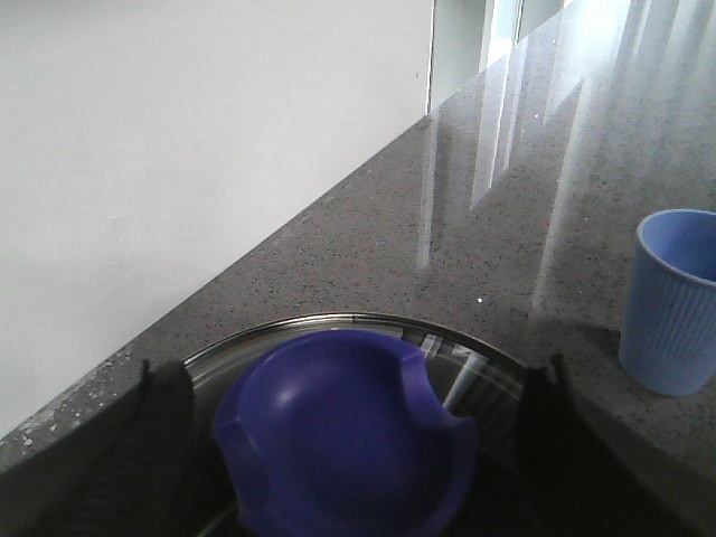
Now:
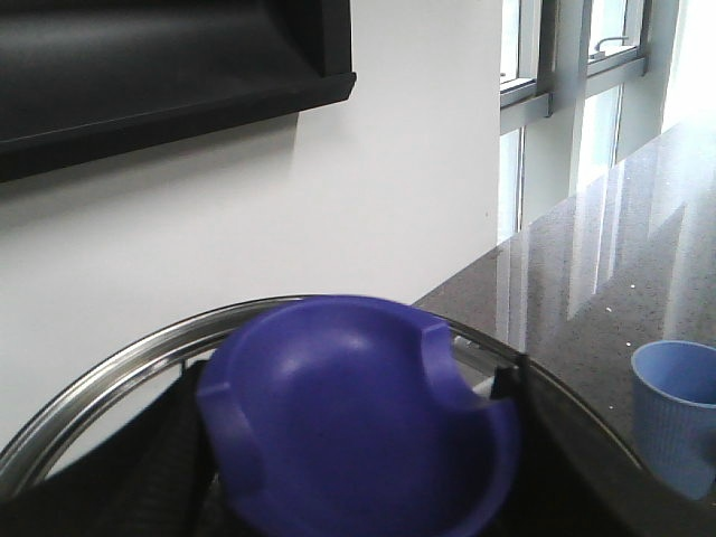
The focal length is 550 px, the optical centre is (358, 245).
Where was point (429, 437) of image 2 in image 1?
moved
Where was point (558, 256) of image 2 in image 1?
[494, 125]
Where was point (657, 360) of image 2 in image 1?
[663, 231]
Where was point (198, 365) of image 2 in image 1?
on the gripper
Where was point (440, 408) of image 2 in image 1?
moved
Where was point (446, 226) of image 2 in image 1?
[374, 87]
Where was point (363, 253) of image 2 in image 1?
[275, 118]
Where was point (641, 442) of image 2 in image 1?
[641, 331]
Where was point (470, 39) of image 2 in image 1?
out of view
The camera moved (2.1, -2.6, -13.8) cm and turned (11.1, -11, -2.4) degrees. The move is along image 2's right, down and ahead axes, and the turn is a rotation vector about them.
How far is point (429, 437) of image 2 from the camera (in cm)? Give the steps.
Same point in image 1: it moved, so can't triangulate
Depth by eye ≈ 11.2 cm
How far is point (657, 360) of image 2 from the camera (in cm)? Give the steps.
Same point in image 1: (663, 231)
Lens distortion: small
Without the rotation = (663, 231) rotated by (-11.1, 11, 2.4) degrees = (825, 362)
Disparity in x = 825 − 657 = 168 px
Pixels from centre = 825 − 358 = 467 px
Depth = (focal length × move right − pixels from centre × move ahead) / disparity = (550 × 2.1 − 467 × (-13.8)) / 168 = (1155 − (-6444.6)) / 168 = 7599.6 / 168 = 45.2 cm
